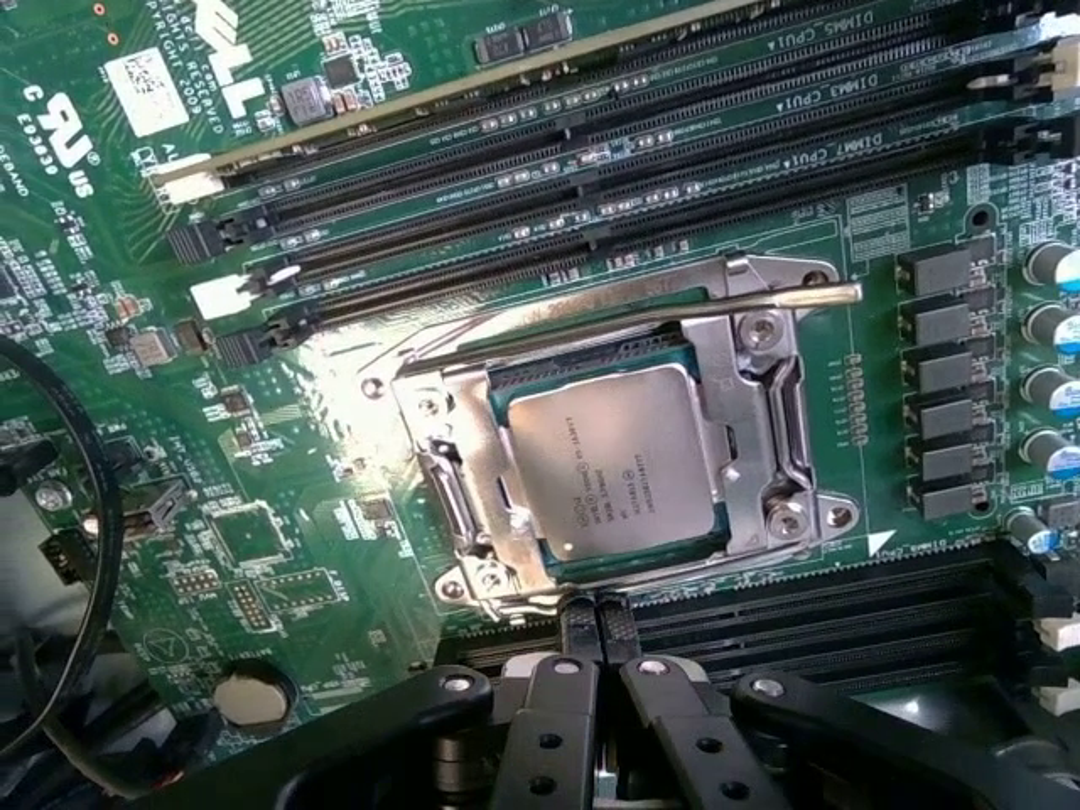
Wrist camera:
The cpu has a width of 4.0 cm.
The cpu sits 14.1 cm from the camera.
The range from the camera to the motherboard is 15.1 cm.
